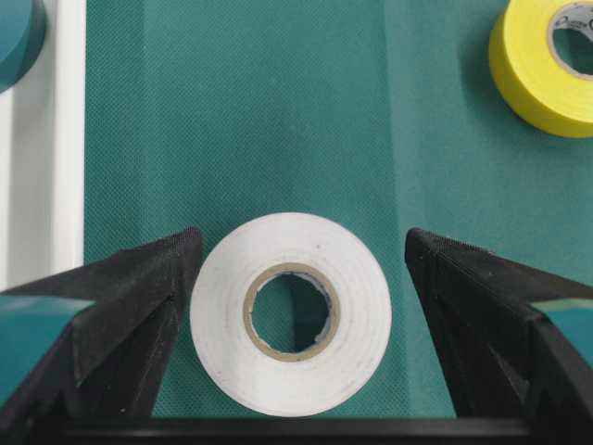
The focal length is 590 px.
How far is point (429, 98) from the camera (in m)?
0.260
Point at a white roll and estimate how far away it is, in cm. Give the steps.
Pixel: (274, 382)
Endpoints: (190, 314), (390, 314)
Size in pixels = 390 - 190 = 200 px
Physical size ≈ 7.5 cm
Depth = focal length * physical size / size in pixels = 590 * 7.5 / 200 = 22.1 cm
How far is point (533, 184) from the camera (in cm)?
25.5
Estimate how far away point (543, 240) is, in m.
0.251
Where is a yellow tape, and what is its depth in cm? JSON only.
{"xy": [550, 95], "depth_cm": 24.2}
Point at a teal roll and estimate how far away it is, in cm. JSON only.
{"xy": [21, 16], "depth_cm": 23.3}
